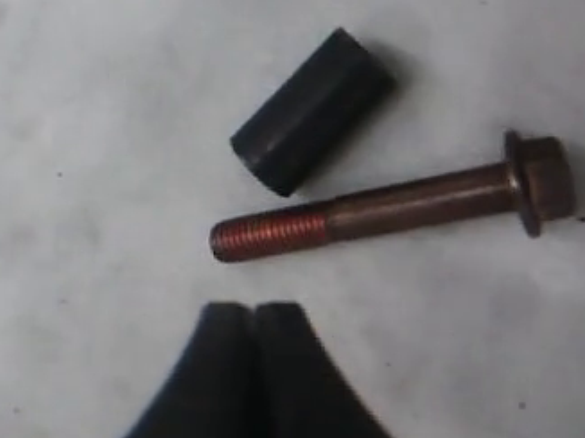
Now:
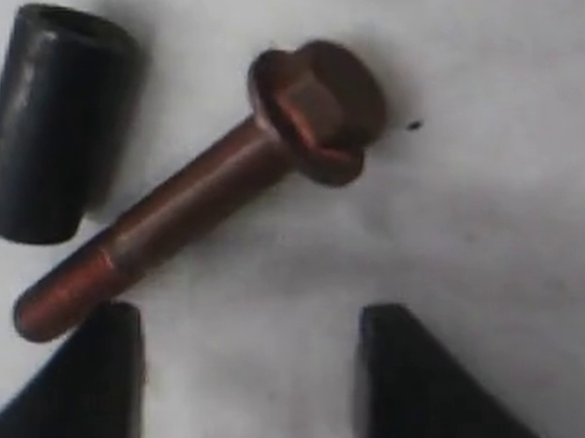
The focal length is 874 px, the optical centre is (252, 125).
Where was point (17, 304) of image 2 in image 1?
[217, 226]
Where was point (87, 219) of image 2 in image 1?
[302, 188]
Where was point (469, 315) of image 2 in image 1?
[569, 357]
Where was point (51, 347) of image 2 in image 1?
[221, 269]
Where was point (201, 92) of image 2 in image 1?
[430, 136]
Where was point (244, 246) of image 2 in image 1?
[417, 253]
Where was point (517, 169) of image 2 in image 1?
out of view
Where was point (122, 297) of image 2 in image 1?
[301, 254]
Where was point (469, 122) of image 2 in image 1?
out of view
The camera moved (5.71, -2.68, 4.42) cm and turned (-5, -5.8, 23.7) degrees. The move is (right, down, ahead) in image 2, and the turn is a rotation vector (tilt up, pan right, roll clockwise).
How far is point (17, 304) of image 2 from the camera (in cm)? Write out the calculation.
In image 1: (217, 226)
Lens distortion: small
With the camera's turn undone = (217, 226) rotated by (5, 5.8, -23.7) degrees = (331, 139)
Parallax in x = 331 - 17 = 314 px
Pixels from centre = 331 - 252 = 79 px
Depth = (focal length * move right - pixels from centre * move ahead) / parallax = (874 * 5.71 - 79 * 4.42) / 314 = (4990.54 - 349.18) / 314 = 4641.36 / 314 = 14.8 cm
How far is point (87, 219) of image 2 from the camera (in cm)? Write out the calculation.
In image 1: (302, 188)
Lens distortion: small
With the camera's turn undone = (302, 188) rotated by (5, 5.8, -23.7) degrees = (395, 70)
Parallax in x = 395 - 87 = 308 px
Pixels from centre = 395 - 252 = 143 px
Depth = (focal length * move right - pixels from centre * move ahead) / parallax = (874 * 5.71 - 143 * 4.42) / 308 = (4990.54 - 632.06) / 308 = 4358.48 / 308 = 14.2 cm
